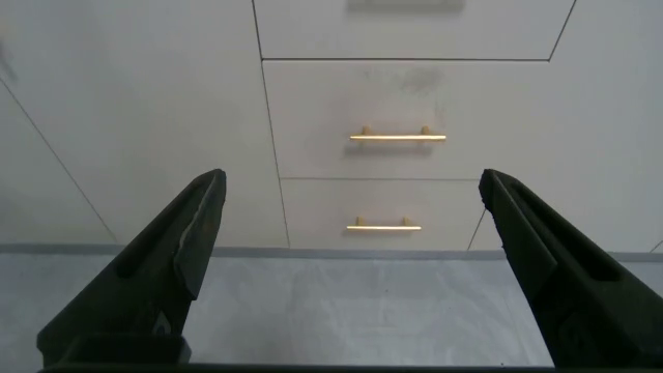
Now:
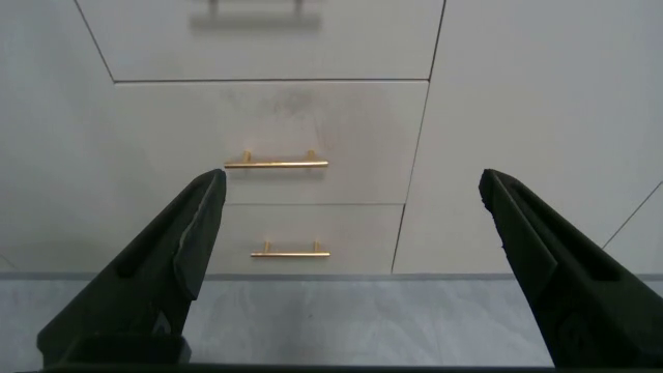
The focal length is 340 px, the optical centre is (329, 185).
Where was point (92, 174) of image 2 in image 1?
[218, 147]
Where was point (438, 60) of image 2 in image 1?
[560, 42]
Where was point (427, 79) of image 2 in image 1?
[547, 59]
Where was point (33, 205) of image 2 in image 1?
[154, 178]
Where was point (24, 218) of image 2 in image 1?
[142, 190]
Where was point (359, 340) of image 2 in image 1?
[436, 313]
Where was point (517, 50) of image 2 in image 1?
[634, 32]
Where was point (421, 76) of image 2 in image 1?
[542, 56]
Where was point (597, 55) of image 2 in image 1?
out of view
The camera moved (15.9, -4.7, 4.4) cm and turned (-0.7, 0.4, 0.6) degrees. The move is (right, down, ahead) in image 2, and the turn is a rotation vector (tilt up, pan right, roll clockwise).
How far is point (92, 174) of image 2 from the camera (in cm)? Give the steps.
Match in image 1: (218, 147)
Lens distortion: small
Corrected for the turn = (218, 147) rotated by (0.7, -0.4, -0.6) degrees = (215, 144)
Disparity in x = 215 - 92 = 123 px
Pixels from centre = 215 - 329 = -114 px
Depth = (focal length * move right - pixels from centre * move ahead) / disparity = (340 * 15.9 - (-114) * 4.4) / 123 = (5406 - (-501.6)) / 123 = 5907.6 / 123 = 48.0 cm
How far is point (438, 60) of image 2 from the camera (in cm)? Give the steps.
Match in image 1: (560, 42)
Lens distortion: small
Corrected for the turn = (560, 42) rotated by (0.7, -0.4, -0.6) degrees = (556, 35)
Disparity in x = 556 - 438 = 118 px
Pixels from centre = 556 - 329 = 227 px
Depth = (focal length * move right - pixels from centre * move ahead) / disparity = (340 * 15.9 - 227 * 4.4) / 118 = (5406 - 998.8) / 118 = 4407.2 / 118 = 37.3 cm
